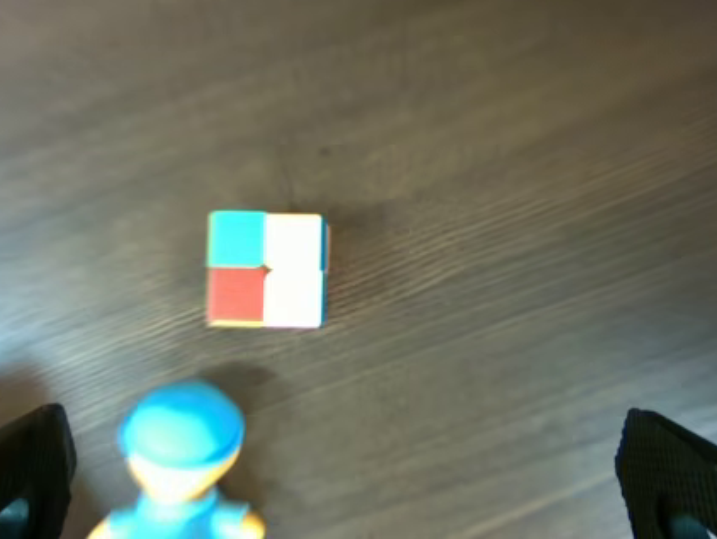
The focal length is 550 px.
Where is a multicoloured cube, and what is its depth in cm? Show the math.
Position in the image: (265, 247)
Opposite edges: (209, 269), (327, 269)
Span in pixels = 327 − 209 = 118 px
Physical span ≈ 5.1 cm
Distance = focal length × physical span / span in pixels = 550 × 5.1 / 118 = 23.8 cm
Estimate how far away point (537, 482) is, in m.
0.280
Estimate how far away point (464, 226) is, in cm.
29.5
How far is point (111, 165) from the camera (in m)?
0.298
